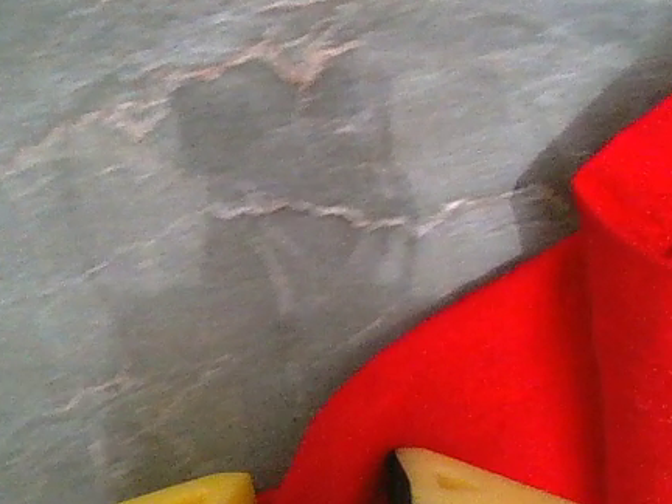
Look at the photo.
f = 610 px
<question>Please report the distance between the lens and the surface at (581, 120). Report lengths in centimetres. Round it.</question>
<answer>~9 centimeters</answer>
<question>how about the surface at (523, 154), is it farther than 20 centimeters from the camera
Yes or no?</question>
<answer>No</answer>
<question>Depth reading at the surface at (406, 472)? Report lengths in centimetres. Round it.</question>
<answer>~8 centimeters</answer>
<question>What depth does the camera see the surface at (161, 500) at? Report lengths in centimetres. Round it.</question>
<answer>~8 centimeters</answer>
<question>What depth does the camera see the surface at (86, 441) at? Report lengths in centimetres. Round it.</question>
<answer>~9 centimeters</answer>
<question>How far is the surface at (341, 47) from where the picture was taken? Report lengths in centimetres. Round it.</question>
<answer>~8 centimeters</answer>
